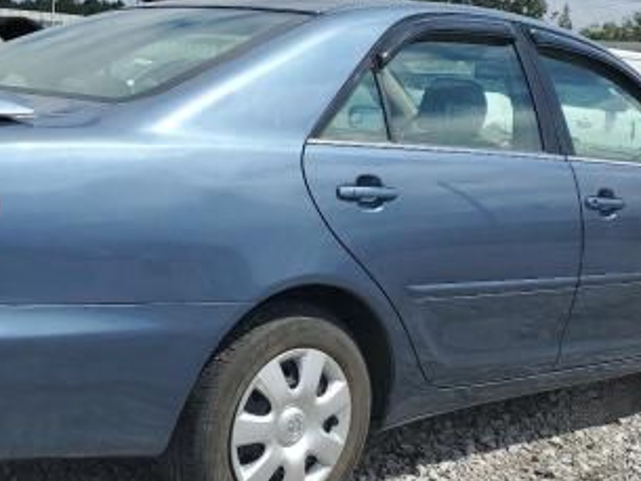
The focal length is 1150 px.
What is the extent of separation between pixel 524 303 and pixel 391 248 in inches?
26.9

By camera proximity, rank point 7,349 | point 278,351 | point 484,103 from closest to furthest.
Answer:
point 7,349 → point 278,351 → point 484,103

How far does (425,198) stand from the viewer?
343 centimetres

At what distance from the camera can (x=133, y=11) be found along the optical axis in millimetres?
4006

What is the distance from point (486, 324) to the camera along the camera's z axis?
368cm

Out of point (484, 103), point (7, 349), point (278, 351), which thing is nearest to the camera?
point (7, 349)

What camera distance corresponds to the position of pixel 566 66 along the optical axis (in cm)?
423

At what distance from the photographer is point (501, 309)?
372 cm

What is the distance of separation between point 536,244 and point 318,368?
98cm

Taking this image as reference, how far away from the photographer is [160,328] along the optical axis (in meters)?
2.84

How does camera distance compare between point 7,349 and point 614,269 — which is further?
point 614,269

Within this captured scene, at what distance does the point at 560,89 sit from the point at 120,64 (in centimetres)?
162

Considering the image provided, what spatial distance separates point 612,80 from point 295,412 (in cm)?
204

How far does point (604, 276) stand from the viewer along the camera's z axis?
4.09 metres

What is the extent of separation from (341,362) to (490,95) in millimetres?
1149

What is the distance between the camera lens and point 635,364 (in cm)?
446

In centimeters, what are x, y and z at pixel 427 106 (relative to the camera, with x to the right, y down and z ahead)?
(33, -42, 362)

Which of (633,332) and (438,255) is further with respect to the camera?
(633,332)

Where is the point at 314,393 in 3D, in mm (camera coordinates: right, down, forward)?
(-18, 431, 3227)

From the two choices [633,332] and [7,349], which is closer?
[7,349]

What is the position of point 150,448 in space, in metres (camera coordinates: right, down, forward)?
(-0.44, 0.53, 2.93)

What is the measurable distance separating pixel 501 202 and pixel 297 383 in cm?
95

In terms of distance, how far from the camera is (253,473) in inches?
123
